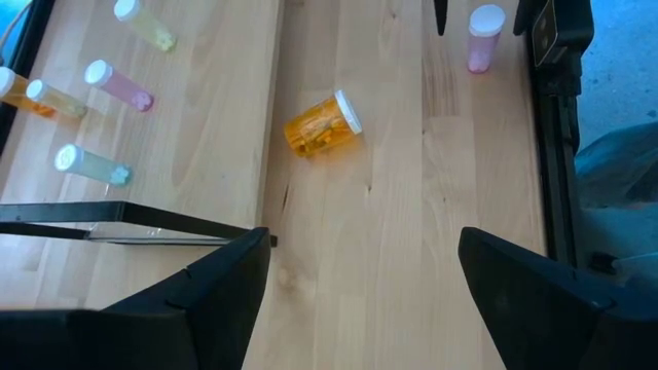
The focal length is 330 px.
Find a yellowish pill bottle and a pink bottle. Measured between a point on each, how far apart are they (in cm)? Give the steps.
Yellowish pill bottle: at (327, 124), depth ≈ 31.3 cm
Pink bottle: at (104, 77), depth ≈ 32.2 cm
Difference in the image plane ≈ 22.4 cm
Depth difference = 32.2 − 31.3 = 0.9 cm
Distance = √(difference in the image plane² + depth difference²) = √(22.4² + 0.9²) = 22.4 cm
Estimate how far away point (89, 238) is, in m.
0.35
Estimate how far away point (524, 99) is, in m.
0.31
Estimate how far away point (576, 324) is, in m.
0.06
